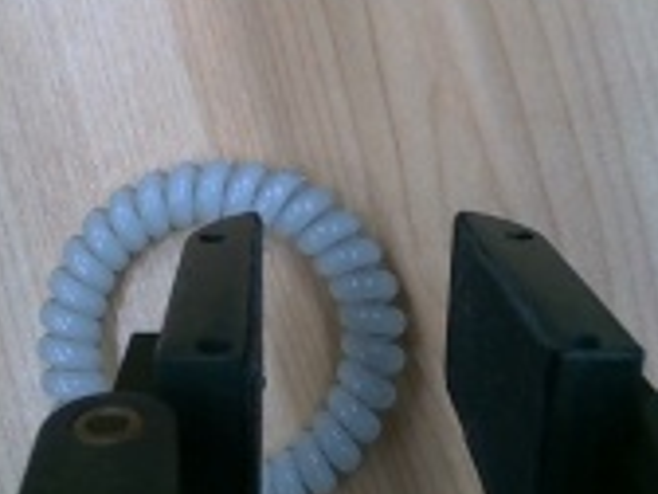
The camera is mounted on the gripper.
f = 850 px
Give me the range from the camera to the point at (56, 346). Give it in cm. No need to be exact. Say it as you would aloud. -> thirteen centimetres
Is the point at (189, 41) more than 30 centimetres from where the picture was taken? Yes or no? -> no
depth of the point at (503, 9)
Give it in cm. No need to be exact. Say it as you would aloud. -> thirteen centimetres
